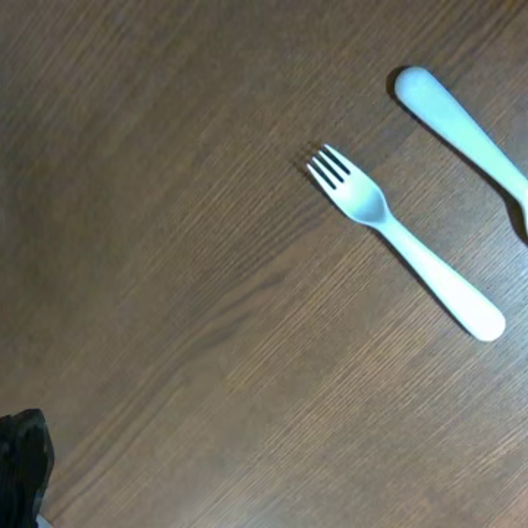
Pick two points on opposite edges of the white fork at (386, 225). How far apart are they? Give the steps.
Actual span ≈ 16.0 cm
Opposite edges: (315, 155), (497, 336)
Span in the image = √((497 - 315)² + (336 - 155)²) = 257 px
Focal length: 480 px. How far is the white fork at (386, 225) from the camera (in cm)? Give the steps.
Depth = focal length × actual span / span in the image = 480 × 16.0 / 257 = 29.9 cm
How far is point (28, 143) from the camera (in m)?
0.31
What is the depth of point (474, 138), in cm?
27.9
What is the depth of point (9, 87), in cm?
30.4
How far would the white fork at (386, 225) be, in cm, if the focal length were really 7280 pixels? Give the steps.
Depth = focal length × actual span / span in the image = 7280 × 16.0 / 257 = 453.2 cm
